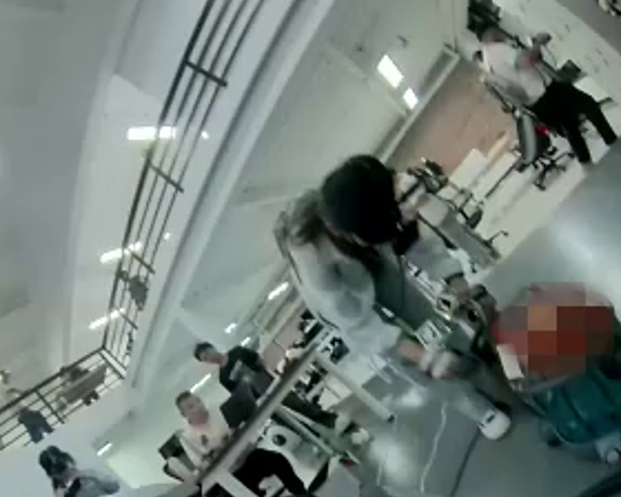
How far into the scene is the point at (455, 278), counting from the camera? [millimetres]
1103
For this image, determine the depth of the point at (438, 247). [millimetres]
1113
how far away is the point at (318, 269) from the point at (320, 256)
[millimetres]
42
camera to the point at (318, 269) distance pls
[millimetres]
1043
